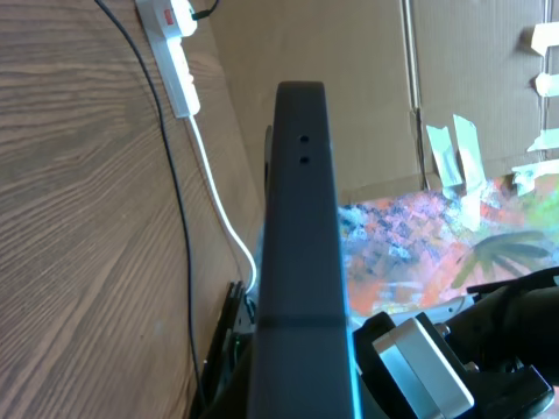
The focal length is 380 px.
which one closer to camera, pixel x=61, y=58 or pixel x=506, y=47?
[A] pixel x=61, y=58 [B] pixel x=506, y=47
A
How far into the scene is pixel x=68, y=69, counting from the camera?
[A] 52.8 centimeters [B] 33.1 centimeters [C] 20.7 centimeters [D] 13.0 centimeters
B
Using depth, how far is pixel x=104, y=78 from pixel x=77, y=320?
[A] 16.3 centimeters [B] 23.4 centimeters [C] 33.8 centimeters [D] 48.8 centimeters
B
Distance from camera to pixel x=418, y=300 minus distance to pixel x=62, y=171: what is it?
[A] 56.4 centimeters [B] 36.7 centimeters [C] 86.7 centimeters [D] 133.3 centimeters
C
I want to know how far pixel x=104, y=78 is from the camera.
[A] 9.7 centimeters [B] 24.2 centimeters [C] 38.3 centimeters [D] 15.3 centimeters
C
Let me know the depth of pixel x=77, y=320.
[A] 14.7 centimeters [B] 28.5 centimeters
B
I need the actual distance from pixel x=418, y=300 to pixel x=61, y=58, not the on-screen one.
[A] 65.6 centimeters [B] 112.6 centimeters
B
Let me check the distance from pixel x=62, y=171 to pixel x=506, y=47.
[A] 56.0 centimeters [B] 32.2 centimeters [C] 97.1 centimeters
C
